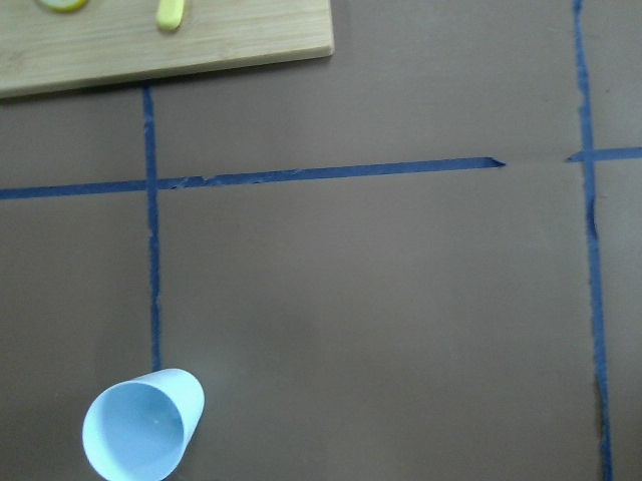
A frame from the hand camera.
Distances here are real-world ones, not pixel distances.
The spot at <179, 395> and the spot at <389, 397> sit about 18.0 cm from each other.
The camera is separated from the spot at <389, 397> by 41.3 cm.
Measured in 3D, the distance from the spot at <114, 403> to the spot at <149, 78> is 28.3 cm.
